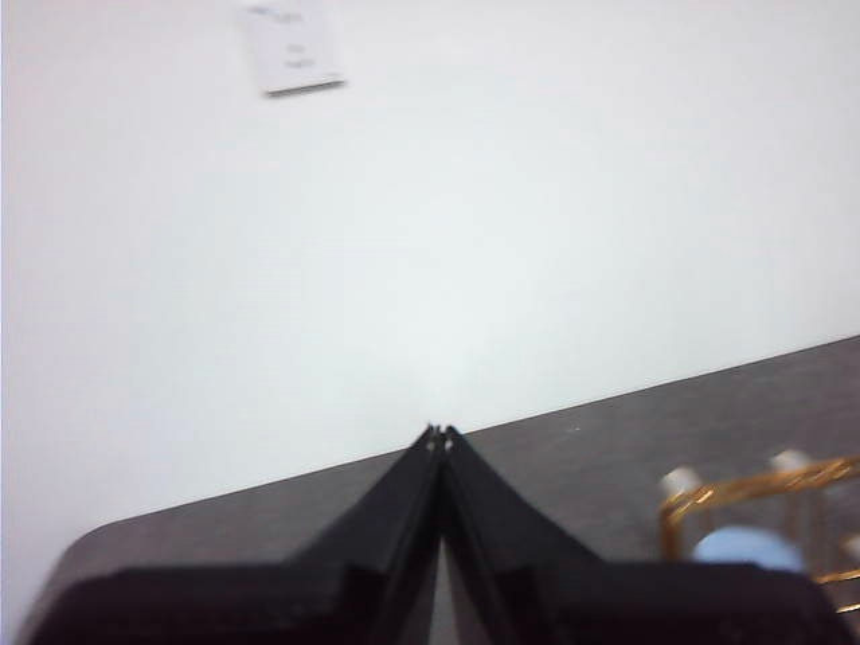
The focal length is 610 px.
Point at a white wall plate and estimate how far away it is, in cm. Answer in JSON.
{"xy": [293, 50], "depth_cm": 65.9}
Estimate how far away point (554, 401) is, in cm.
84.7
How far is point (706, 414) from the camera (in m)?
0.775
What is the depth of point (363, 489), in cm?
74.9
